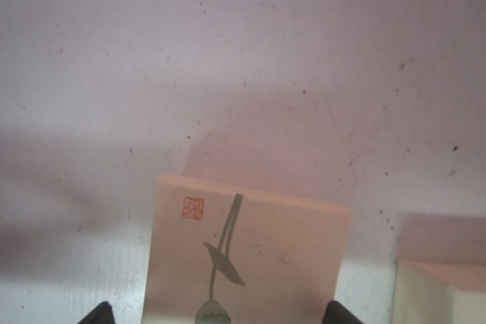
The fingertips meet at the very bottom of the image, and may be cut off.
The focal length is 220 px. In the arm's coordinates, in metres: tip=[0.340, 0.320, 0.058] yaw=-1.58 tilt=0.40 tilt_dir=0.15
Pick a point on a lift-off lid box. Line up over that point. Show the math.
Lift-off lid box: pixel (241, 275)
Where the gripper would land: (221, 309)
Gap right in the image ~ 0.009 m
Gap up in the image ~ 0.014 m
Image right, in the arm's axes = (cos(yaw), sin(yaw)) = (cos(-1.58), sin(-1.58)) = (-0.009, -1.000)
Image up, in the arm's axes = (-sin(yaw), cos(yaw)) = (1.000, -0.009)
Move = gap right * image right + gap up * image up = 0.009 * (-0.009, -1.000) + 0.014 * (1.000, -0.009) = (0.014, -0.009) m
New position = tip + move = (0.340, 0.320) + (0.014, -0.009) = (0.354, 0.311) m
Distance to move = sqrt(0.014**2 + (-0.009)**2) = 0.017 m
Lined up before the move (within 0.02 m)? 0.017 < 0.02, so yes
